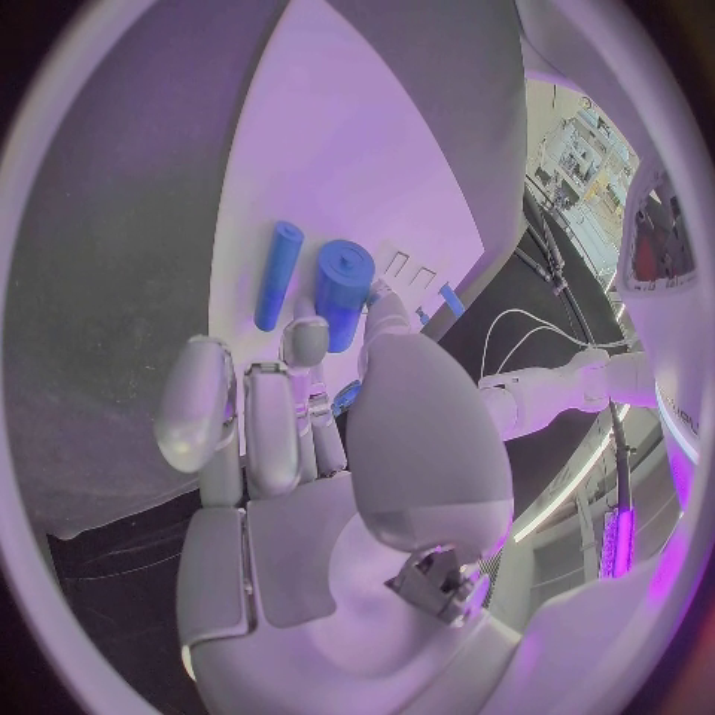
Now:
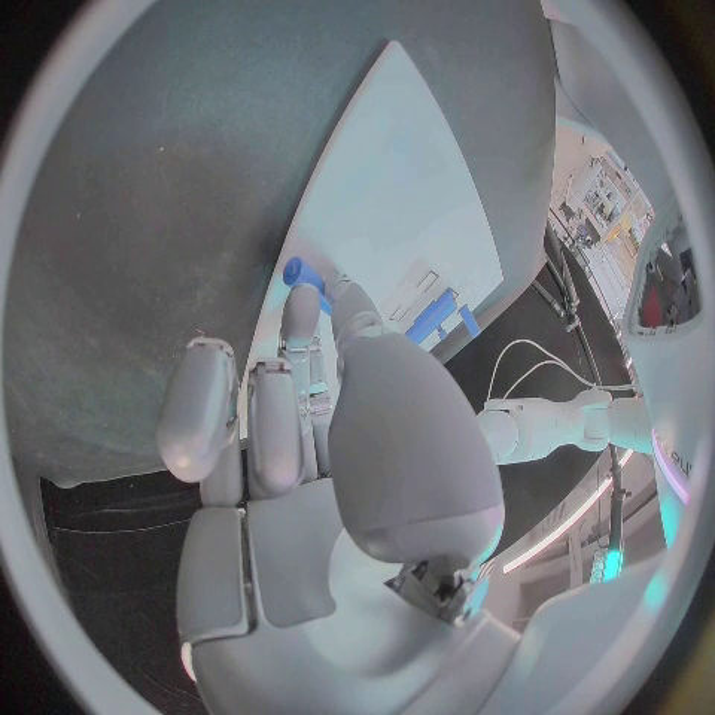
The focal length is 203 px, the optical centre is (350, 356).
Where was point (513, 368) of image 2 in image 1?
[504, 341]
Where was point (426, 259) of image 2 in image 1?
[392, 240]
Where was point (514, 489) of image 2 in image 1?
[519, 459]
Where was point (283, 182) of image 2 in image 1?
[196, 185]
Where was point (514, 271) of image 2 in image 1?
[495, 241]
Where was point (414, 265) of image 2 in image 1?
[379, 249]
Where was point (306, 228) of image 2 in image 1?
[233, 231]
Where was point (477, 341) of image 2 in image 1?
[463, 320]
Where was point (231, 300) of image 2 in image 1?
[173, 329]
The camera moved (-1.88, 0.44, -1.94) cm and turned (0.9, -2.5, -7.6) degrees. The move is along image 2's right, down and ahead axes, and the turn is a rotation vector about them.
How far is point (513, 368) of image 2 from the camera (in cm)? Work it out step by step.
Same point in image 1: (504, 341)
Lens distortion: too large to triangulate
Estimated depth ~ 65.3 cm
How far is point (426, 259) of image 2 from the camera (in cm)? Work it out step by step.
Same point in image 1: (392, 240)
Lens distortion: too large to triangulate
Estimated depth ~ 16.0 cm
